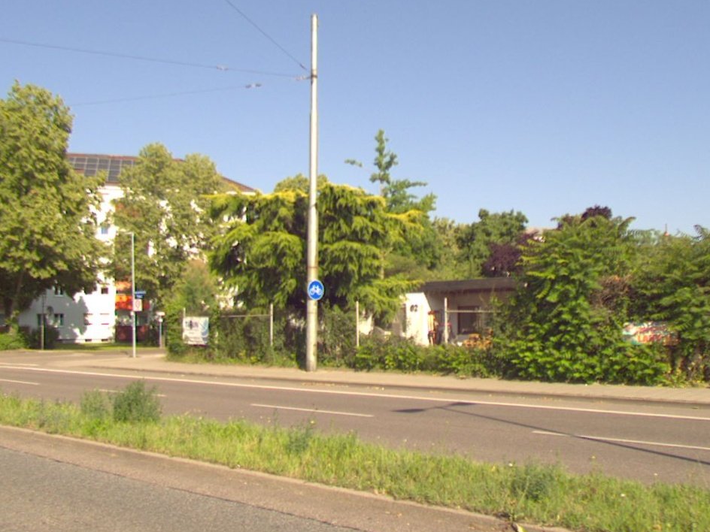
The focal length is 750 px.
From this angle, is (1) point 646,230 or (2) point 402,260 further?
(2) point 402,260

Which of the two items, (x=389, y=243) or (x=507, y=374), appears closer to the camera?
(x=507, y=374)

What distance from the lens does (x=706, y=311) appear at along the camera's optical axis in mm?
16863

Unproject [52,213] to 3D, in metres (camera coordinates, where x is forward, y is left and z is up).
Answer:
(41.15, 16.54, 2.80)

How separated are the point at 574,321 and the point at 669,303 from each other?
2.18 meters

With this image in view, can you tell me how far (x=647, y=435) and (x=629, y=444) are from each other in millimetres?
917

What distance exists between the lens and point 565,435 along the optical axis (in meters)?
9.58

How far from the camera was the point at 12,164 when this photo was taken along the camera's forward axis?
142ft

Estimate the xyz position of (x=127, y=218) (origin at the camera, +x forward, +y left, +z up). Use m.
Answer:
(53.43, 16.15, 3.26)

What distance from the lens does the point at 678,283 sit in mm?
17095

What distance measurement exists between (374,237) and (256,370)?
5833mm

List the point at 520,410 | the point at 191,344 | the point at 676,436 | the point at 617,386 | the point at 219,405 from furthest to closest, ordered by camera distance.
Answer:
the point at 191,344 > the point at 617,386 > the point at 219,405 > the point at 520,410 > the point at 676,436

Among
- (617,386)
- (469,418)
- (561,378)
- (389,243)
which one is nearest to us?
(469,418)

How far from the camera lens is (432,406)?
1361cm

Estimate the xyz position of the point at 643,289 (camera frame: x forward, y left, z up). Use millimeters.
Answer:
(17646, -6761, -543)

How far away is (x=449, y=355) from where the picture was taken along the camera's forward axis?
799 inches

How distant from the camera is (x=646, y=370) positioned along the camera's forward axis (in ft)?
56.6

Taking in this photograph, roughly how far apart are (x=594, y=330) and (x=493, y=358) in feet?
9.57

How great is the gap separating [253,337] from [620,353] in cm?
1406

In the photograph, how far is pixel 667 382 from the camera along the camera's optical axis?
17029 millimetres

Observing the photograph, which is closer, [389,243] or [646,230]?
[646,230]

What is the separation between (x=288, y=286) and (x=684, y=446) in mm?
17178

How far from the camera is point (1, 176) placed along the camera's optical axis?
43.8 metres
